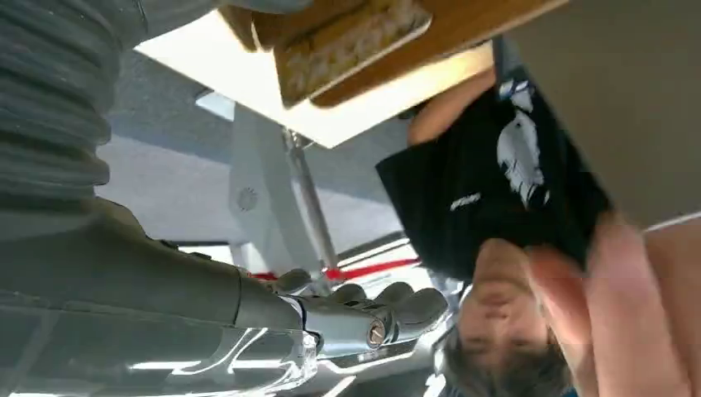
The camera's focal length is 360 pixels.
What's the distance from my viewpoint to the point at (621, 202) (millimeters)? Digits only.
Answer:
210
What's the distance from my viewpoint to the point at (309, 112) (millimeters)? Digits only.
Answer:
437
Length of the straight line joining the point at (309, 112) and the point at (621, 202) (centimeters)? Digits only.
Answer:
32.8
